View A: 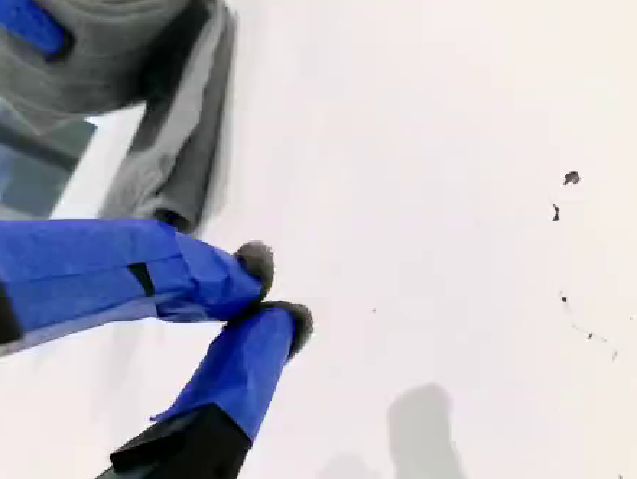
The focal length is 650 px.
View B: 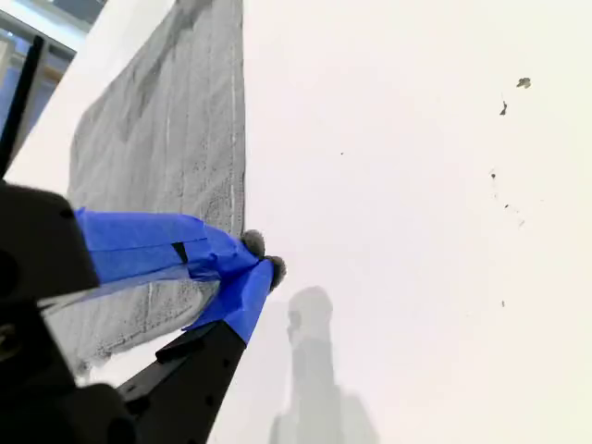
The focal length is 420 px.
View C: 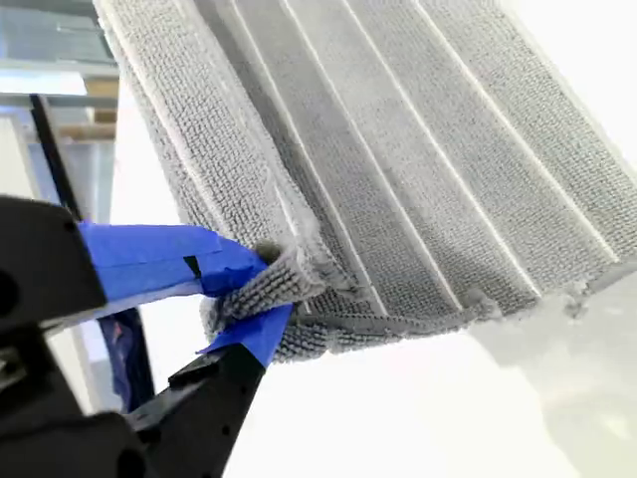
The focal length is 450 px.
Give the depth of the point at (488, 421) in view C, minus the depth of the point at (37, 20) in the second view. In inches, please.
-71.3

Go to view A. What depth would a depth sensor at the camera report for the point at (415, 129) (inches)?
7.9

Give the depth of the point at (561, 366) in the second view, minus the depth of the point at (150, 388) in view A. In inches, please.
-8.0

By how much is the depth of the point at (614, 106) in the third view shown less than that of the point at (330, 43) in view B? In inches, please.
1.3

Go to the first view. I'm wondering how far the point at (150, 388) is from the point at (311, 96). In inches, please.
5.9

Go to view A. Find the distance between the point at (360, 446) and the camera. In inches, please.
6.7

